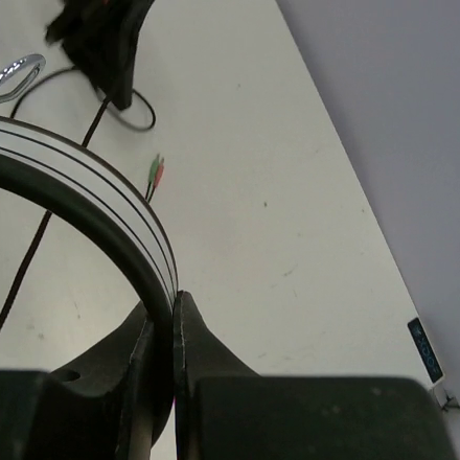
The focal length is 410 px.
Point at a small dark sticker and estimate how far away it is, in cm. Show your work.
Pixel: (416, 328)
Endpoints: (412, 321), (438, 379)
Span in the image = sqrt((438 - 412)^2 + (379 - 321)^2) = 64 px
Actual span: about 10.9 cm
Distance from the camera = focal length * actual span / span in the image = 410 * 10.9 / 64 = 69.8 cm
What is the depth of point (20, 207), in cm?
49.1
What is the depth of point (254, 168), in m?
0.647
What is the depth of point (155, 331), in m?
0.106
